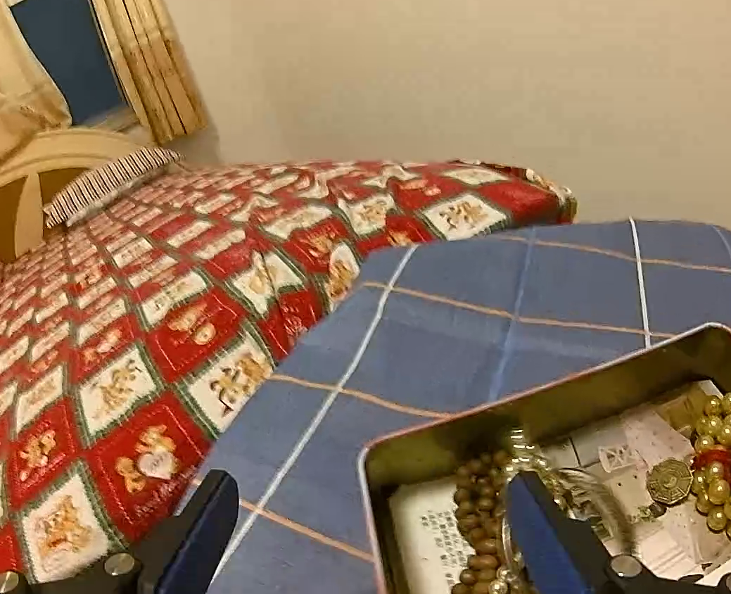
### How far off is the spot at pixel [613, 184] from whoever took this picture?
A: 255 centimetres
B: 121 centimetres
B: 121 centimetres

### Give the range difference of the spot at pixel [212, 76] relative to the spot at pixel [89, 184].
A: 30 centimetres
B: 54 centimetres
B: 54 centimetres

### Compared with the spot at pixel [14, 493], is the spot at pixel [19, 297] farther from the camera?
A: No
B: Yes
B: Yes

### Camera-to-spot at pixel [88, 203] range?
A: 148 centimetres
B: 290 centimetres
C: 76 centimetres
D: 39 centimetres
A: 148 centimetres

